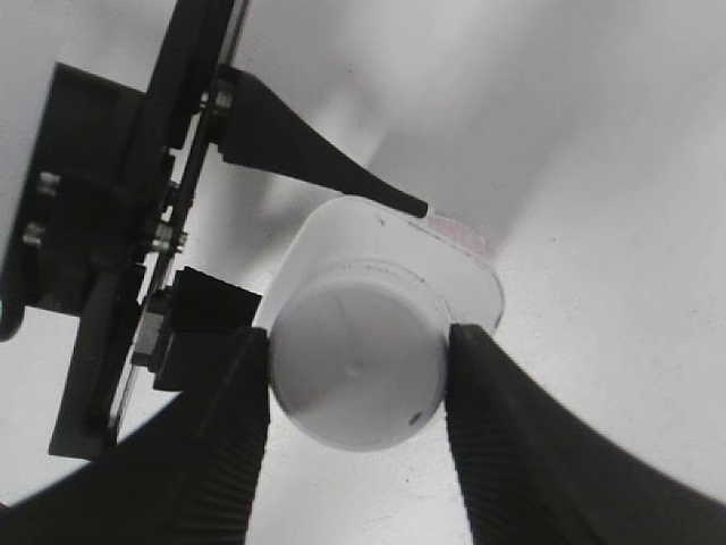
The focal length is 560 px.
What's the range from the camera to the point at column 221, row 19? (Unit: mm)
158 millimeters
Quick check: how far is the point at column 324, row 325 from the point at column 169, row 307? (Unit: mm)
76 millimeters
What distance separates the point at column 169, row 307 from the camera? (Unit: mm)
173 millimeters
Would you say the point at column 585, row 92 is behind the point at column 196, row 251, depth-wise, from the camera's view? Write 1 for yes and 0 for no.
0
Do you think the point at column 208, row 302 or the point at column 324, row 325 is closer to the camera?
the point at column 324, row 325
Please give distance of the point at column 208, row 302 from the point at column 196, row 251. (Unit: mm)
72 millimeters
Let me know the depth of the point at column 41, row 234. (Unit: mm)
129 millimeters
